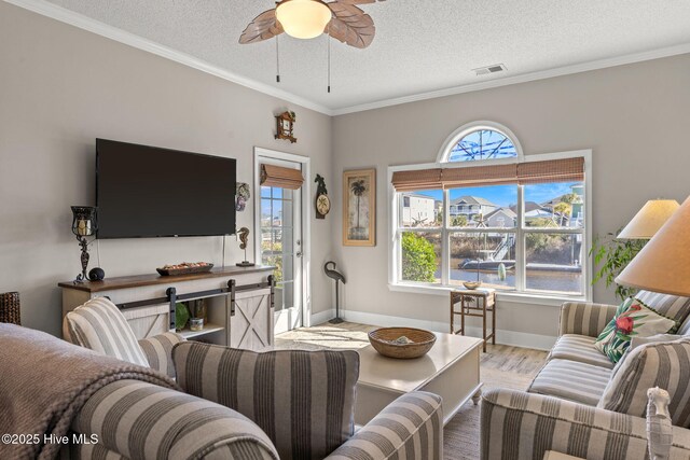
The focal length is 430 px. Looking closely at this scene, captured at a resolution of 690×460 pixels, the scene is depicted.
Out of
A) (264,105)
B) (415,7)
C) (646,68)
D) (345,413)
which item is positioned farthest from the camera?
(264,105)

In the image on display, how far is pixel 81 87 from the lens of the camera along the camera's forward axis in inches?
126

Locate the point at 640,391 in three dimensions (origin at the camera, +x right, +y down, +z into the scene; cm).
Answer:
(94, 51, 135)

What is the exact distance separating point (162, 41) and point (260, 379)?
345cm

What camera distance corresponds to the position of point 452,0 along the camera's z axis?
289 centimetres

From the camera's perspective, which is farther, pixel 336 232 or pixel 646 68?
pixel 336 232

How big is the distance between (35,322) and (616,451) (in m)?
3.41

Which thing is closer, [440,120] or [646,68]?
[646,68]

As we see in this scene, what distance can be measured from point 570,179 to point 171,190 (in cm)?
372

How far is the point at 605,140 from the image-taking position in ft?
13.1

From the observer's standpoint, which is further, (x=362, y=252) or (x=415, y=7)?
(x=362, y=252)

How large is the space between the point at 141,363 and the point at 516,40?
357cm

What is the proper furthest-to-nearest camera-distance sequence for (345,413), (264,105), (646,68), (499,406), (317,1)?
(264,105) > (646,68) > (317,1) > (499,406) > (345,413)

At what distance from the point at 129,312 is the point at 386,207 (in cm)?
320

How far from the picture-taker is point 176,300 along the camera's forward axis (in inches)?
130

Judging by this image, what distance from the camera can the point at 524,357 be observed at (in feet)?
13.3

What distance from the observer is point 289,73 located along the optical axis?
429 cm

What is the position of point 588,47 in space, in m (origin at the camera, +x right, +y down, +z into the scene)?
(2.11, -1.58, 3.70)

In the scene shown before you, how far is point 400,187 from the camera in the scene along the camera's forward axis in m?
5.14

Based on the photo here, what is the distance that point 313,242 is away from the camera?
5.42 m

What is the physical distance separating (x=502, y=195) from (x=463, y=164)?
55 cm

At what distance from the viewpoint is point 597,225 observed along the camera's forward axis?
13.3ft

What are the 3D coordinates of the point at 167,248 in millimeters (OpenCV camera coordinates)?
(-1576, 163, 3785)
